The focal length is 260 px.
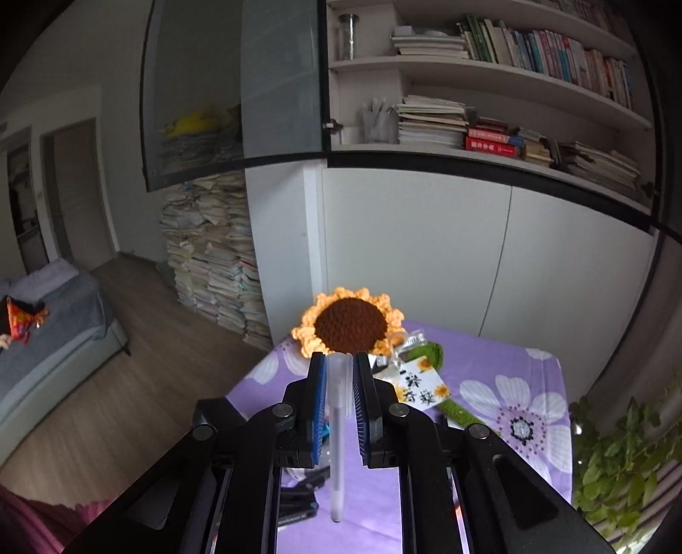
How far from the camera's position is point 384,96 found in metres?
0.584

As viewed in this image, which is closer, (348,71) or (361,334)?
(361,334)

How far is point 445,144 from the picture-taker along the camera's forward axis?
571mm

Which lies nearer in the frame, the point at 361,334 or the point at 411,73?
the point at 361,334

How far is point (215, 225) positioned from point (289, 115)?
0.723 meters

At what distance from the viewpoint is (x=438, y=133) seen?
0.566 metres

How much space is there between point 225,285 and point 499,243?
1.168m

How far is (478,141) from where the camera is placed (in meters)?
0.499

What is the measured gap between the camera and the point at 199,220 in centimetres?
111.2

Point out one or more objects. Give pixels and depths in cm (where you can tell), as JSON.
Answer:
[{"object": "white card", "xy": [420, 386], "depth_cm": 37.8}, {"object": "translucent white pen", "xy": [337, 426]}, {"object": "crocheted sunflower", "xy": [350, 324], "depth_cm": 44.9}]

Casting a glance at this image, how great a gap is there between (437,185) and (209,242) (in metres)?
1.047

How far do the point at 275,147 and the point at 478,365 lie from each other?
0.627m

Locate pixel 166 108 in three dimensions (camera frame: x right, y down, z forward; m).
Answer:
(-0.286, -0.302, 0.285)

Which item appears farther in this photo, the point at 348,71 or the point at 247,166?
the point at 348,71

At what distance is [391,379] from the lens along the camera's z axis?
14.45 inches

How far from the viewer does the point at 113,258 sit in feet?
8.633

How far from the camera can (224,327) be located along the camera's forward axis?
138.8cm

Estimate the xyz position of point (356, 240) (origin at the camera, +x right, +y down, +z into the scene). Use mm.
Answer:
(53, -149, 767)
